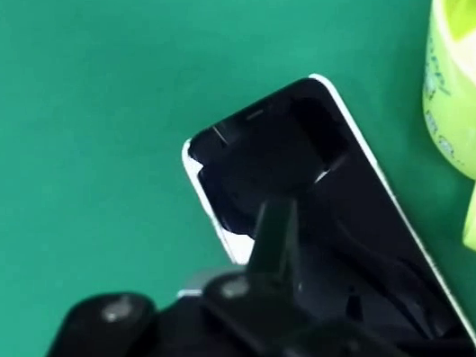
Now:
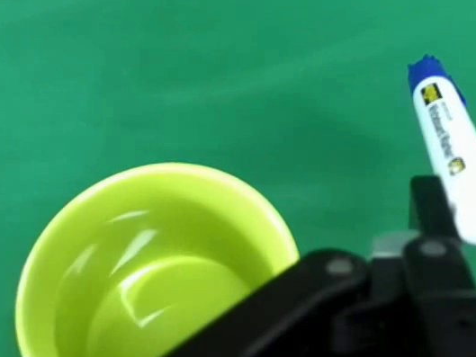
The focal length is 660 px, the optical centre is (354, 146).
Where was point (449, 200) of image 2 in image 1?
moved
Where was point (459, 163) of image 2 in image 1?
moved
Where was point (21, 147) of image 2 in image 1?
out of view
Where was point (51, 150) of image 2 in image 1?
out of view
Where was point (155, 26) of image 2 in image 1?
out of view
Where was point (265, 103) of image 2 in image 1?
out of view
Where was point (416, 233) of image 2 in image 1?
on the gripper
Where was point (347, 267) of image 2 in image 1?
on the gripper
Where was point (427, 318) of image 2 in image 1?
on the gripper
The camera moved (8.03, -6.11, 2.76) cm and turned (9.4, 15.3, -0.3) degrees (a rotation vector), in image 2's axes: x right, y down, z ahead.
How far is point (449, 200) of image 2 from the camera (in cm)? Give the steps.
In image 1: it moved, so can't triangulate
Estimated depth: about 15.6 cm
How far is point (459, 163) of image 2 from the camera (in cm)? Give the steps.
In image 1: it moved, so can't triangulate
Estimated depth: about 16.5 cm
